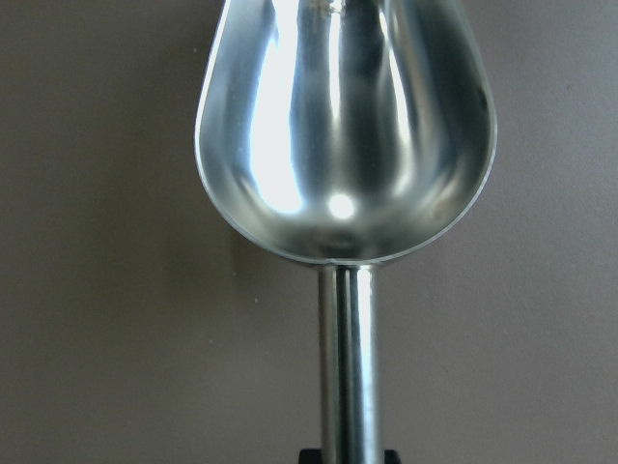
[INFO] more distant: pixel (425, 287) or pixel (291, 249): Pixel (425, 287).
[INFO] spatial distance pixel (277, 297) to pixel (348, 226): 8.3 cm.
[INFO] pixel (291, 249) to pixel (427, 85) straight line: 7.1 cm.
[INFO] pixel (336, 277) observed depth: 11.3 cm.
[INFO] pixel (288, 236) ↔ pixel (425, 287) distance: 9.6 cm.
[INFO] pixel (277, 297) depth value: 20.6 cm.
